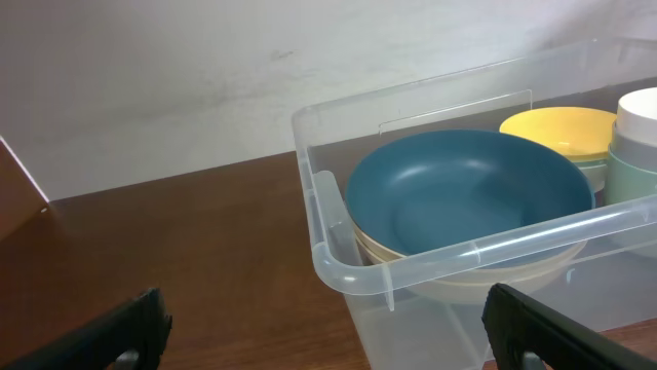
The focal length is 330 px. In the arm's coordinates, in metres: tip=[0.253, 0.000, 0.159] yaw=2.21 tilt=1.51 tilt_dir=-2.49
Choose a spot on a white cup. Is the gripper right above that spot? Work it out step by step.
White cup: at (638, 103)
Where the gripper would land: below the image
Error right in the image ≈ 0.230 m
Error up in the image ≈ 0.182 m
Image right, in the arm's axes = (cos(yaw), sin(yaw)) = (cos(2.21), sin(2.21)) = (-0.597, 0.803)
Image up, in the arm's axes = (-sin(yaw), cos(yaw)) = (-0.803, -0.597)
Move = error right * image right + error up * image up = 0.230 * (-0.597, 0.803) + 0.182 * (-0.803, -0.597) = (-0.283, 0.076) m
New position = tip + move = (0.253, 0.000) + (-0.283, 0.076) = (-0.030, 0.076) m
Distance to move = sqrt((-0.283)^2 + 0.076^2) = 0.293 m
Lined up (within 0.02 m)? 0.293 >= 0.02, so no
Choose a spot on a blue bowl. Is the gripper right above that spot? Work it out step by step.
Blue bowl: at (450, 186)
Where the gripper would land: below the image
Error right in the image ≈ 0.111 m
Error up in the image ≈ 0.257 m
Image right, in the arm's axes = (cos(yaw), sin(yaw)) = (cos(2.21), sin(2.21)) = (-0.597, 0.803)
Image up, in the arm's axes = (-sin(yaw), cos(yaw)) = (-0.803, -0.597)
Move = error right * image right + error up * image up = 0.111 * (-0.597, 0.803) + 0.257 * (-0.803, -0.597) = (-0.273, -0.064) m
New position = tip + move = (0.253, 0.000) + (-0.273, -0.064) = (-0.020, -0.064) m
Distance to move = sqrt((-0.273)^2 + (-0.064)^2) = 0.280 m
Lined up (within 0.02 m)? 0.280 >= 0.02, so no
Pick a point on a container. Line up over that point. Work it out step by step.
Container: at (421, 332)
Where the gripper would land: below the image
Error right in the image ≈ 0.043 m
Error up in the image ≈ 0.103 m
Image right, in the arm's axes = (cos(yaw), sin(yaw)) = (cos(2.21), sin(2.21)) = (-0.597, 0.803)
Image up, in the arm's axes = (-sin(yaw), cos(yaw)) = (-0.803, -0.597)
Move = error right * image right + error up * image up = 0.043 * (-0.597, 0.803) + 0.103 * (-0.803, -0.597) = (-0.108, -0.027) m
New position = tip + move = (0.253, 0.000) + (-0.108, -0.027) = (0.145, -0.027) m
Distance to move = sqrt((-0.108)^2 + (-0.027)^2) = 0.111 m
Lined up before moving (within 0.02 m)? 0.111 >= 0.02, so no
